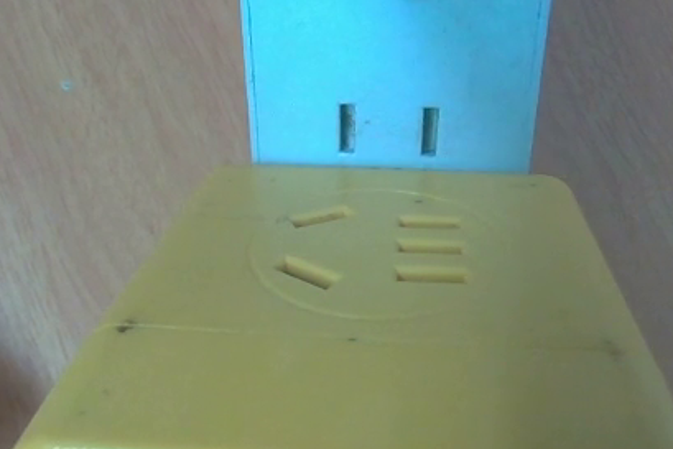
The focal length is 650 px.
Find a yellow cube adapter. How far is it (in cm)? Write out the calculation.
Pixel: (371, 398)
Endpoints: (50, 396), (668, 396)
Size in the image = 668 − 50 = 618 px
Real size ≈ 6.2 cm
Depth = focal length × real size ÷ size in the image = 650 × 6.2 ÷ 618 = 6.5 cm
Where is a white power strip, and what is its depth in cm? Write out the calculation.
Pixel: (412, 66)
Endpoints: (242, 3), (550, 3)
Size in the image = 550 − 242 = 308 px
Real size ≈ 5.0 cm
Depth = focal length × real size ÷ size in the image = 650 × 5.0 ÷ 308 = 10.6 cm
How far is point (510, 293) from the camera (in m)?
0.079
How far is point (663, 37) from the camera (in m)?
0.263
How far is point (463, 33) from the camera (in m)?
0.107
